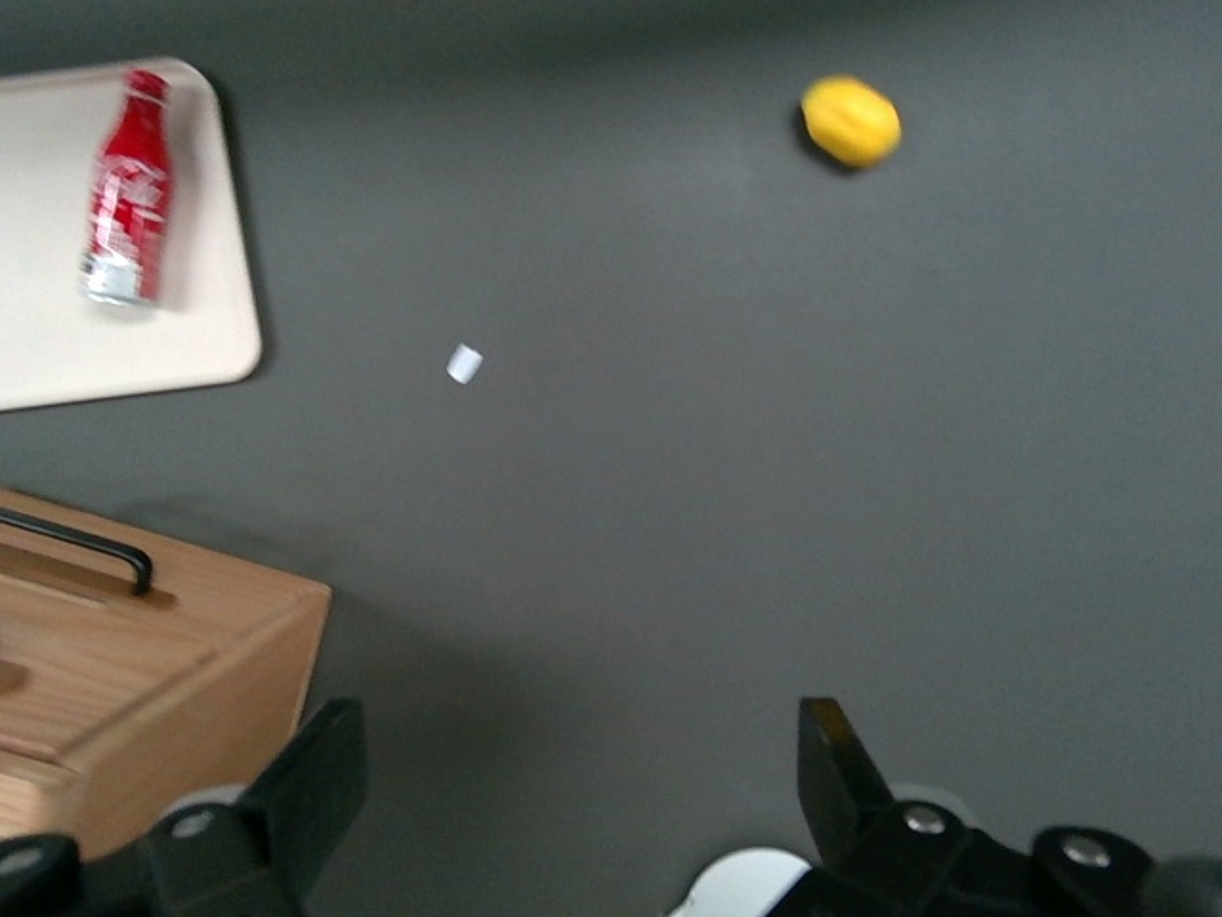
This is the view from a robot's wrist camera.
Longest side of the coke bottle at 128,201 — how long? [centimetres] 19 cm
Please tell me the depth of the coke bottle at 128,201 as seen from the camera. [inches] 24 in
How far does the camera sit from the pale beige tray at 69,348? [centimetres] 64 cm
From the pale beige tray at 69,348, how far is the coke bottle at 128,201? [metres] 0.15 m
